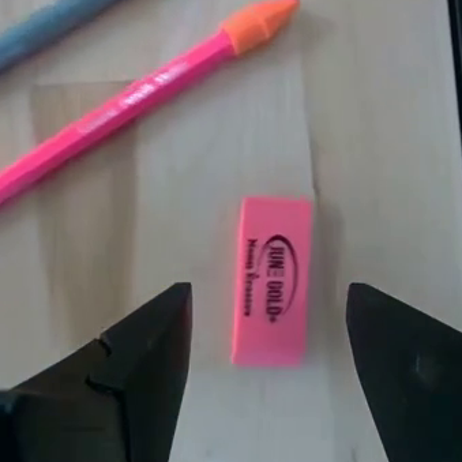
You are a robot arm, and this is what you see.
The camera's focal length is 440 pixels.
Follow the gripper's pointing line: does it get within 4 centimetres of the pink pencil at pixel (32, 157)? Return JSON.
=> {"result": false}
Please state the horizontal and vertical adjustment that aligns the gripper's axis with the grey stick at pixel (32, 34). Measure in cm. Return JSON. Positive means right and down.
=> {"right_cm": -6.9, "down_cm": -6.5}
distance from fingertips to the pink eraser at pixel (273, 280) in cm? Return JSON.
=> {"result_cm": 2.3}
